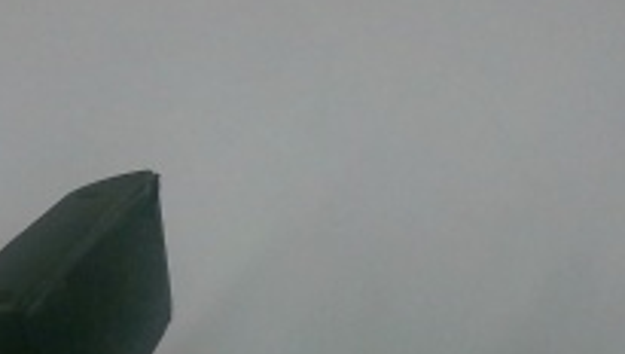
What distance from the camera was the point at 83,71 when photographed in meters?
0.26

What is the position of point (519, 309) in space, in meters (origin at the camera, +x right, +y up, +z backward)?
(0.053, -0.034, -0.162)

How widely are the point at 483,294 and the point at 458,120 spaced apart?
2.68 inches

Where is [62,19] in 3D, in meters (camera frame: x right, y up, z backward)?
(-0.101, 0.063, -0.287)

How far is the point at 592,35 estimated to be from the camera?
9.33 inches

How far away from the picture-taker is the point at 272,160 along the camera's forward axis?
213 mm

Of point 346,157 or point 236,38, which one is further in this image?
point 236,38

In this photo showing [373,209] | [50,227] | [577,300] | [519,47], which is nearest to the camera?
[50,227]

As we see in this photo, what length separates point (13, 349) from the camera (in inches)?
2.78

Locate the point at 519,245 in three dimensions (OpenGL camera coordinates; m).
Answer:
(0.057, -0.019, -0.176)

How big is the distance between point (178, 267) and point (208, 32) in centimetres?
11.4

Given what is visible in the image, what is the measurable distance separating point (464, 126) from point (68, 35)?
164mm

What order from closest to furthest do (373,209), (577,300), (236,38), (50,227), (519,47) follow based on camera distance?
(50,227)
(577,300)
(373,209)
(519,47)
(236,38)

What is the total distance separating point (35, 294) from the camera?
0.07 m

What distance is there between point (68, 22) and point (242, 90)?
9.2 centimetres

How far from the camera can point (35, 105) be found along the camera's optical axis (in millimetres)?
248

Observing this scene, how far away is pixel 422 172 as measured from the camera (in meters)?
0.20

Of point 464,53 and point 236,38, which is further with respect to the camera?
point 236,38

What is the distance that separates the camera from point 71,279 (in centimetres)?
7.9

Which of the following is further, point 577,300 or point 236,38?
point 236,38

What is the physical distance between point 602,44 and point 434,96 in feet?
0.22

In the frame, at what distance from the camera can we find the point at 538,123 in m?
0.21
